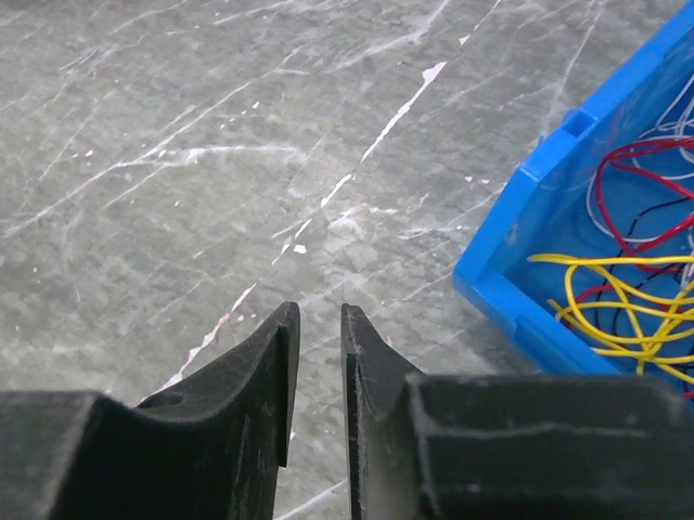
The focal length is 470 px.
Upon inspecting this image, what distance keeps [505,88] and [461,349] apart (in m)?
0.187

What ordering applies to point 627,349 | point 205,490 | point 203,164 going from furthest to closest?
point 203,164
point 627,349
point 205,490

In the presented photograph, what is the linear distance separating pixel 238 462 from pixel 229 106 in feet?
1.135

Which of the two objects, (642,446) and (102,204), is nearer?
(642,446)

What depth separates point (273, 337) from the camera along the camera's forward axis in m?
0.114

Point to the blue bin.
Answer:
(542,293)

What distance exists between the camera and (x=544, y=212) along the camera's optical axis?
24.2 cm

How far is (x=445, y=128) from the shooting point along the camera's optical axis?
33.0 cm

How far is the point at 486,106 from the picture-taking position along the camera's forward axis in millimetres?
330

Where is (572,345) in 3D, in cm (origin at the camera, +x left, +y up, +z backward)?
(-10.4, -3.9, -21.8)

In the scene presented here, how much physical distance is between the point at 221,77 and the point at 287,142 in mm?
91

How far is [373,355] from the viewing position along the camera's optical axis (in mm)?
100

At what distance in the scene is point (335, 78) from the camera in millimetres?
361

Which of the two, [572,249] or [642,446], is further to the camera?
[572,249]

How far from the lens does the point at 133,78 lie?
15.65 inches

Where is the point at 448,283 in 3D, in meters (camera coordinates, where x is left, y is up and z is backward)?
(-0.063, -0.014, -0.294)

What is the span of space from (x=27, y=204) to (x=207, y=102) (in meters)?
0.168

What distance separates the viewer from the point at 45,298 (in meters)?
0.342
